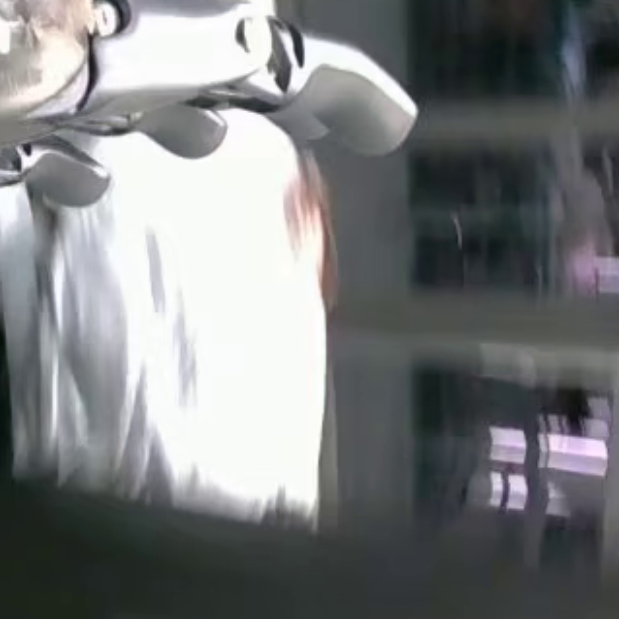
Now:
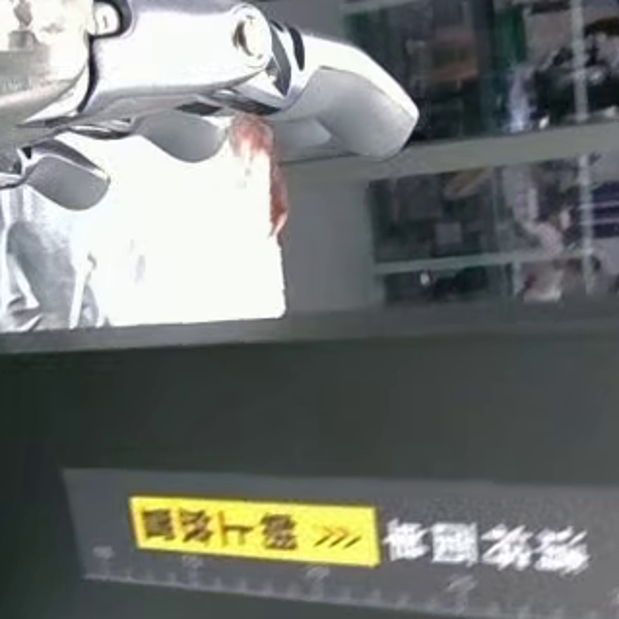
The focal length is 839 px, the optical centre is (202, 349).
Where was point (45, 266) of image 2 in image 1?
[99, 374]
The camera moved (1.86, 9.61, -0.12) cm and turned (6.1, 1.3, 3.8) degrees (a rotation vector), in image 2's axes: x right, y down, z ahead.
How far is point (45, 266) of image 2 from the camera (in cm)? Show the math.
In image 1: (99, 374)
Lens distortion: small
With the camera's turn undone = (99, 374) rotated by (-6.1, -1.3, -3.8) degrees = (83, 472)
Shift in y = 472 - 266 = 206 px
Pixels from centre = 472 - 349 = 123 px
Depth = (focal length * move down - pixels from centre * move ahead) / shift = (839 * 9.61 - 123 * (-0.12)) / 206 = (8062.79 - (-14.76)) / 206 = 8077.55 / 206 = 39.2 cm
